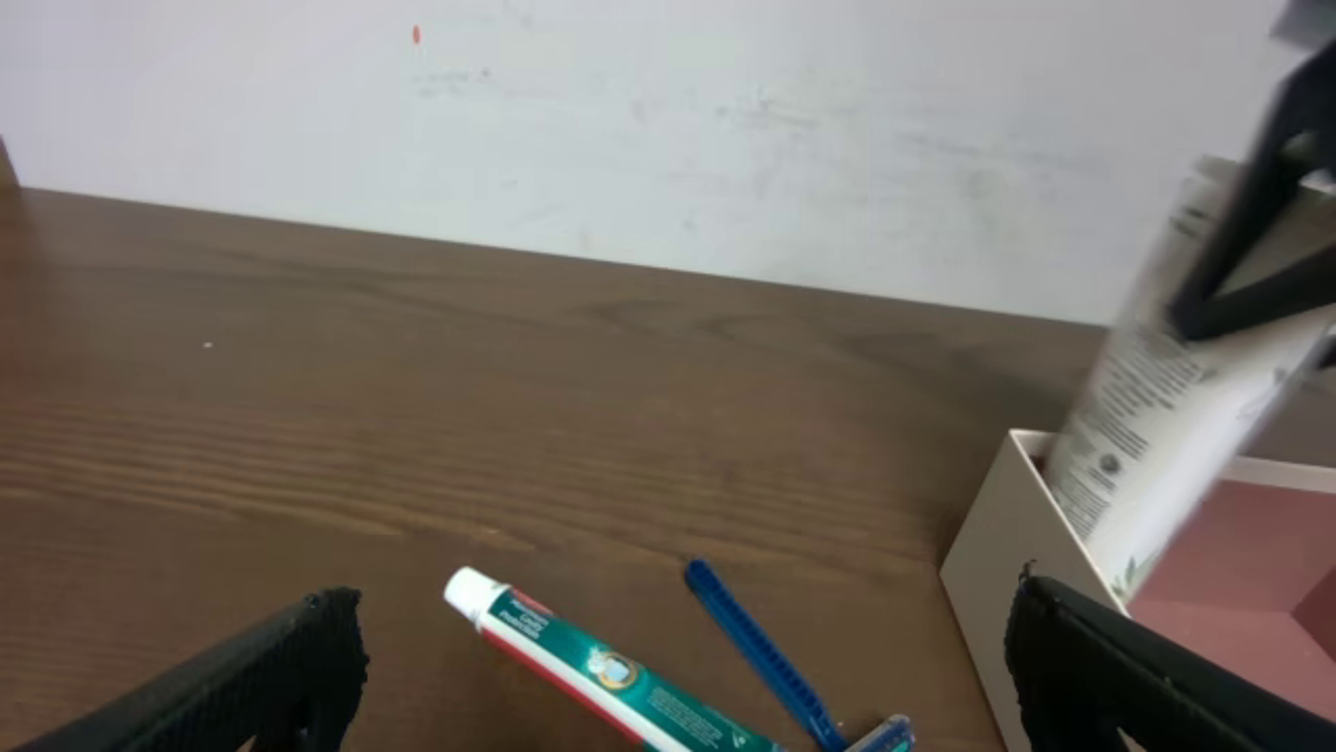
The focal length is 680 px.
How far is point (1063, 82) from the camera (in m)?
0.52
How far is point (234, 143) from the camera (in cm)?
56.3
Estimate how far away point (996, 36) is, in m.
0.51
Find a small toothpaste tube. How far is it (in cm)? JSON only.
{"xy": [656, 713], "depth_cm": 24.5}
